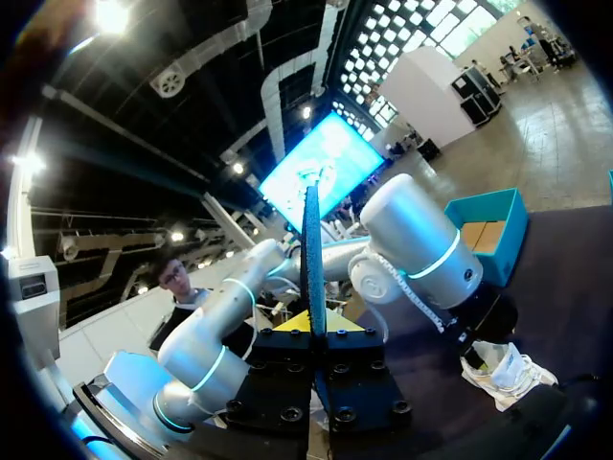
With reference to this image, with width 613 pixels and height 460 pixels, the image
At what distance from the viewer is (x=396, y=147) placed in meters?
6.096

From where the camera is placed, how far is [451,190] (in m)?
2.845

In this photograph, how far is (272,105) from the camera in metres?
4.953

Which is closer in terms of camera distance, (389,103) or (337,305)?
(337,305)

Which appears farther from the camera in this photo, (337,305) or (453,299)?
(337,305)

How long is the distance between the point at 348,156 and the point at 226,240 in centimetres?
630.6

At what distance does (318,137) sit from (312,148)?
0.357 feet

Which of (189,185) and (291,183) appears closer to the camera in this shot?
(291,183)

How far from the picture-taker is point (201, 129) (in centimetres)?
407.4

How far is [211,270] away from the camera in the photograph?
5.043 metres

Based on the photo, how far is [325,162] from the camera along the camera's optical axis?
66.47 inches

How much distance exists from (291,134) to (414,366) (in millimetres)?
7587

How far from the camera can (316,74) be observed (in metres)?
4.884

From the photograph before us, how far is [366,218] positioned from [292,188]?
1.645 m

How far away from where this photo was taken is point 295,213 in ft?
6.189

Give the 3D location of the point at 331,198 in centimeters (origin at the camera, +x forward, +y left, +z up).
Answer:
(179.1, -10.6, 33.1)

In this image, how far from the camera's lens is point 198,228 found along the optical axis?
5898 mm

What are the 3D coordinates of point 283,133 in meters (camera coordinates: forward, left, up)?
(6.225, 1.272, 3.500)

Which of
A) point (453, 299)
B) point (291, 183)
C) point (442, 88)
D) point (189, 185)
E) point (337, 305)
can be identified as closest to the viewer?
point (453, 299)

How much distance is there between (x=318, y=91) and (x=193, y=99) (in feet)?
13.634

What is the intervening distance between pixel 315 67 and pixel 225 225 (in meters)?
5.783

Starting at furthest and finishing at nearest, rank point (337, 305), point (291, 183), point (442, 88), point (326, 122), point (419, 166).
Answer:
point (419, 166) → point (442, 88) → point (337, 305) → point (291, 183) → point (326, 122)

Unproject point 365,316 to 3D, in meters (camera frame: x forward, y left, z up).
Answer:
(0.900, -0.218, -0.390)
